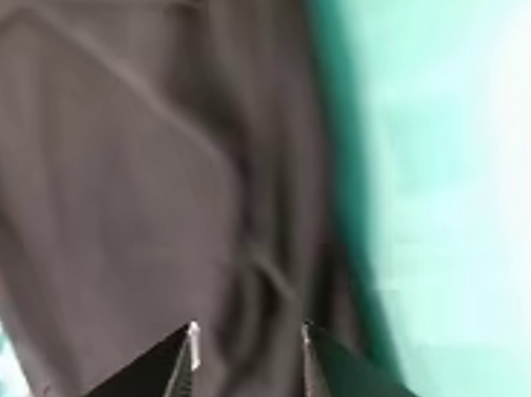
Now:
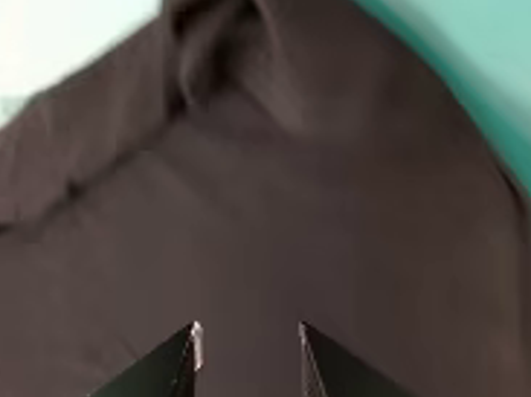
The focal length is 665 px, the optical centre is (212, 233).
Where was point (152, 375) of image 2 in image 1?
on the gripper
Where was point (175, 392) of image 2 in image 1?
on the gripper
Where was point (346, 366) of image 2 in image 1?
on the gripper
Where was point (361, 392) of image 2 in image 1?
on the gripper
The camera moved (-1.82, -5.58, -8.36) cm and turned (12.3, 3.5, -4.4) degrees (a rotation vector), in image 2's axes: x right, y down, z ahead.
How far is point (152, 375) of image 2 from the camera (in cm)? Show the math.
Match in image 1: it moves with the camera, so can't triangulate
Depth by eye ~ 13.4 cm
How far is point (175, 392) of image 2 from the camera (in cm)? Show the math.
Match in image 1: it moves with the camera, so can't triangulate
Depth by eye ~ 13.6 cm
